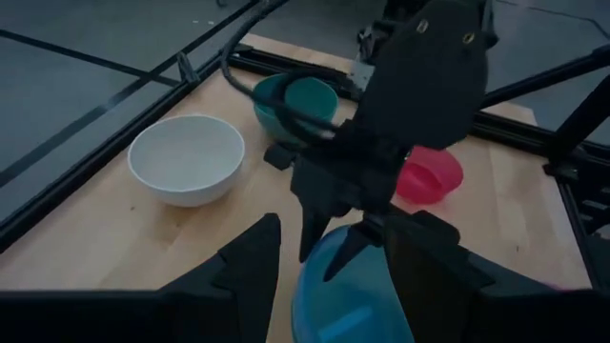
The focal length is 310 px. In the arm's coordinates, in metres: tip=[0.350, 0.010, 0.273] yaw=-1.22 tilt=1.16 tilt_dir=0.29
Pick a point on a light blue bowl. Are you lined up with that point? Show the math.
Light blue bowl: pixel (346, 309)
Where the gripper would land if it went straight down: below the image
Offset right in the image ≈ 0.066 m
Offset up in the image ≈ 0.075 m
Image right, in the arm's axes = (cos(yaw), sin(yaw)) = (cos(-1.22), sin(-1.22)) = (0.344, -0.939)
Image up, in the arm's axes = (-sin(yaw), cos(yaw)) = (0.939, 0.344)
Move = offset right * image right + offset up * image up = 0.066 * (0.344, -0.939) + 0.075 * (0.939, 0.344) = (0.093, -0.036) m
Target = tip + move = (0.350, 0.010) + (0.093, -0.036) = (0.443, -0.026) m
Distance to move = sqrt(0.093^2 + (-0.036)^2) = 0.100 m
Lined up (within 0.02 m)? 0.100 >= 0.02, so no
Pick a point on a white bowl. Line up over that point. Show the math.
White bowl: pixel (185, 153)
Where the gripper would land if it went straight down: below the image
Offset right in the image ≈ -0.168 m
Offset up in the image ≈ 0.296 m
Image right, in the arm's axes = (cos(yaw), sin(yaw)) = (cos(-1.22), sin(-1.22)) = (0.344, -0.939)
Image up, in the arm's axes = (-sin(yaw), cos(yaw)) = (0.939, 0.344)
Move = offset right * image right + offset up * image up = -0.168 * (0.344, -0.939) + 0.296 * (0.939, 0.344) = (0.220, 0.260) m
Target = tip + move = (0.350, 0.010) + (0.220, 0.260) = (0.570, 0.270) m
Distance to move = sqrt(0.220^2 + 0.260^2) = 0.341 m
Lined up already (within 0.02 m)? 0.341 >= 0.02, so no
